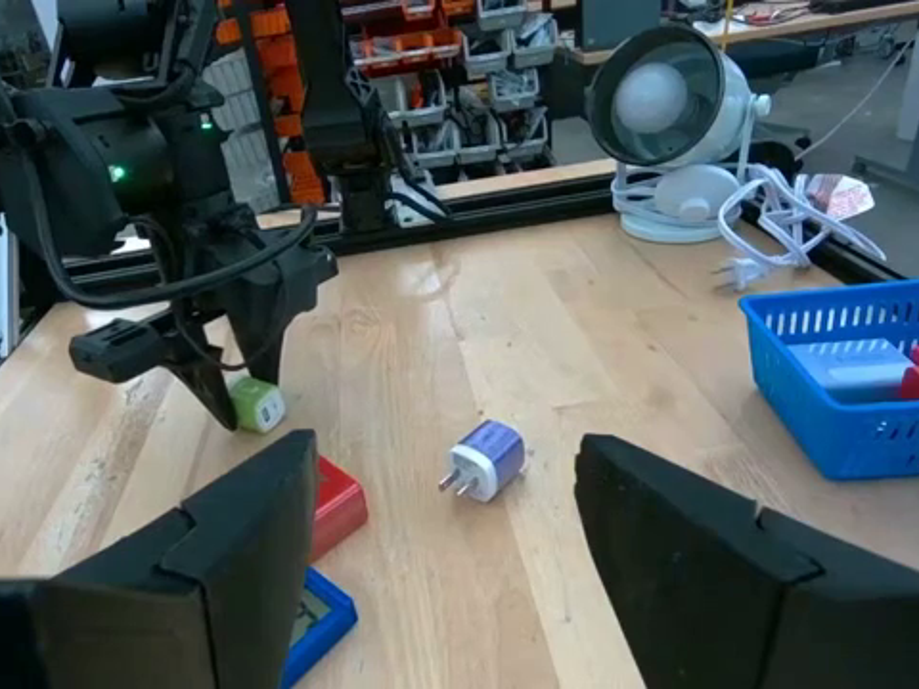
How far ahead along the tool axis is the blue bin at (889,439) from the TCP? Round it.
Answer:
~16cm
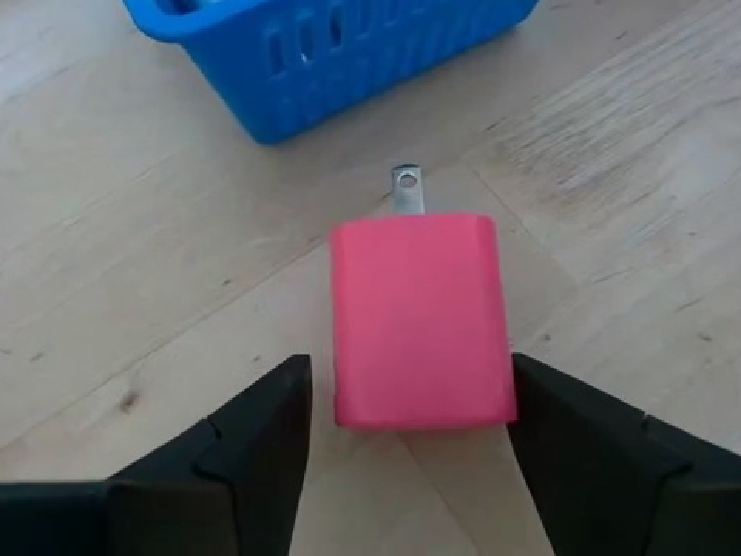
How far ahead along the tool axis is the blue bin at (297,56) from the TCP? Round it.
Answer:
~2cm
